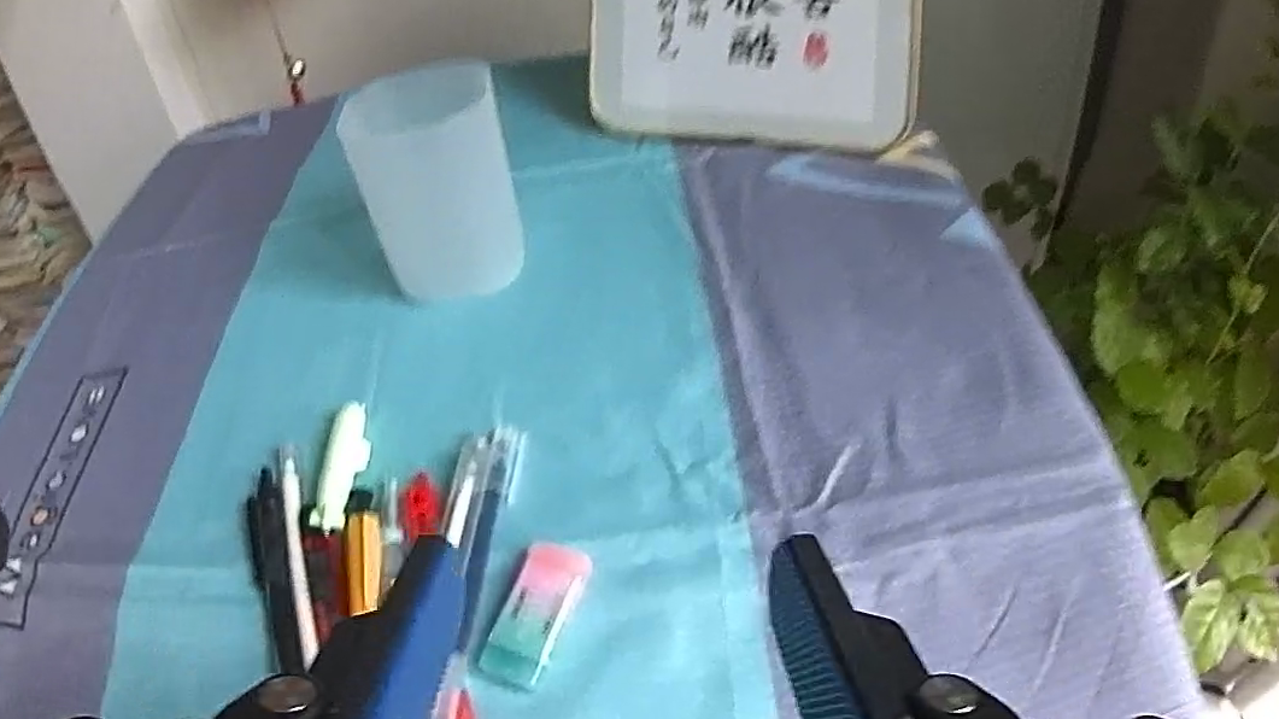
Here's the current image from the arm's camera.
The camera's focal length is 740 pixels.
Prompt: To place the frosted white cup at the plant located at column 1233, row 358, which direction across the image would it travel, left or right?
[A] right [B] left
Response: [A] right

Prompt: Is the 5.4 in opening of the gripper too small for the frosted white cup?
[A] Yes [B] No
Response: [B] No

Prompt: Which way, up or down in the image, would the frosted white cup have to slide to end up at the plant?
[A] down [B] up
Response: [A] down

